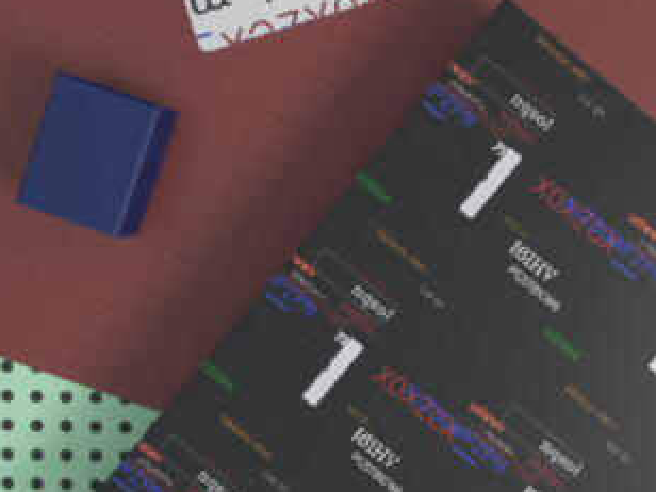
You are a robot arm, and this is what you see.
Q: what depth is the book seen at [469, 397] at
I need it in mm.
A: 280
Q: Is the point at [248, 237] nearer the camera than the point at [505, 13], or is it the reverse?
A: point at [505, 13]
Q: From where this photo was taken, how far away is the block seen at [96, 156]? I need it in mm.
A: 291
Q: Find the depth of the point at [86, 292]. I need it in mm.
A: 319
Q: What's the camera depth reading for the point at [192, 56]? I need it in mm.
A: 309
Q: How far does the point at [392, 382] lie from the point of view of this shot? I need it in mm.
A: 282
